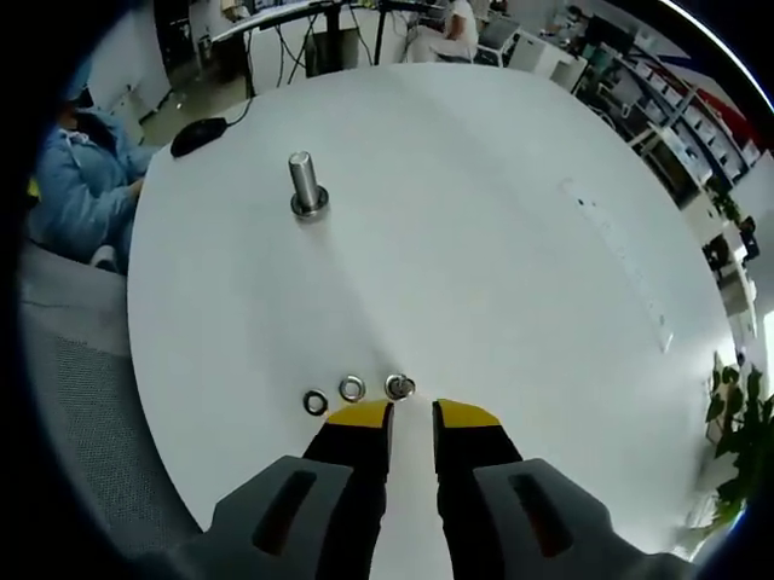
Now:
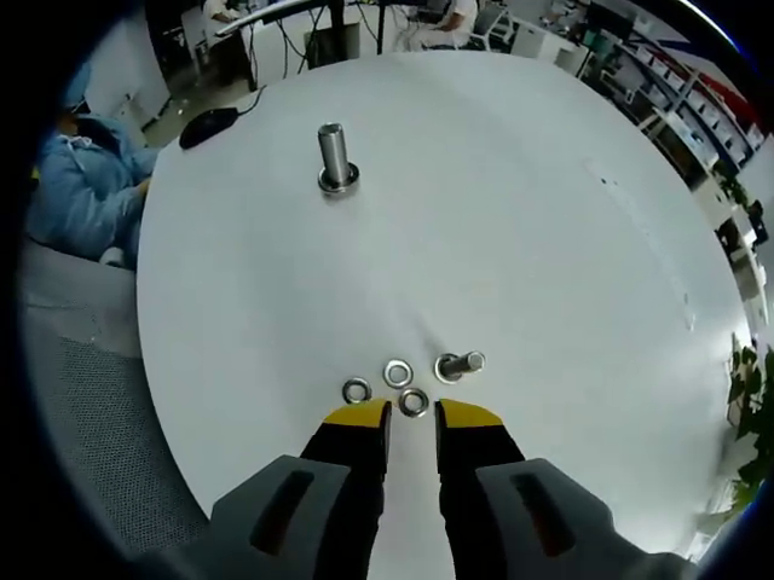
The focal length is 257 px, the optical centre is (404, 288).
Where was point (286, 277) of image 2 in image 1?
[259, 294]
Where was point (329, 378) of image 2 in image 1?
[297, 389]
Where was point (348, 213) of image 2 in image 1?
[319, 236]
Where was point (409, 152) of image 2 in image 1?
[382, 175]
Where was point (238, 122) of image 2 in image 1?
[227, 133]
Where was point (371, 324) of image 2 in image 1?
[331, 342]
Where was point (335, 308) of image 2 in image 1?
[300, 326]
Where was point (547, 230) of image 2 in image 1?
[512, 255]
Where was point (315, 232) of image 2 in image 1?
[287, 253]
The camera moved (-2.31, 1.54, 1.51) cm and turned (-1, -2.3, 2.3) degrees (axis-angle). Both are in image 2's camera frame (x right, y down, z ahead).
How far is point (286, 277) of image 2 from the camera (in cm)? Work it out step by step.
Match in image 1: (259, 294)
Lens distortion: too large to triangulate
Depth by eye ≈ 18.0 cm
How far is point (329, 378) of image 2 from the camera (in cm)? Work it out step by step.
Match in image 1: (297, 389)
Lens distortion: too large to triangulate
Depth by eye ≈ 15.6 cm
